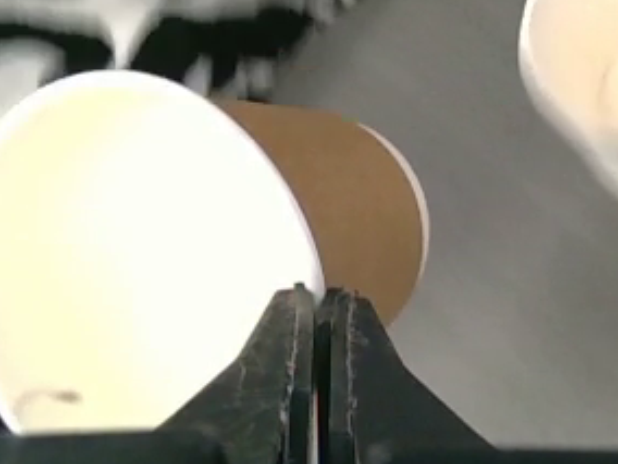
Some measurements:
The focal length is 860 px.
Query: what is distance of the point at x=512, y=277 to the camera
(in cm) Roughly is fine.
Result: about 51 centimetres
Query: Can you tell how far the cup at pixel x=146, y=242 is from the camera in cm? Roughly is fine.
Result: about 19 centimetres
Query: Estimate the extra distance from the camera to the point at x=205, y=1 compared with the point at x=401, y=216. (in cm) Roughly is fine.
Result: about 32 centimetres
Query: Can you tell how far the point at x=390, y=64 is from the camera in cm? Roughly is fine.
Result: about 58 centimetres
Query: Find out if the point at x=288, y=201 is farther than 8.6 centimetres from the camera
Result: yes
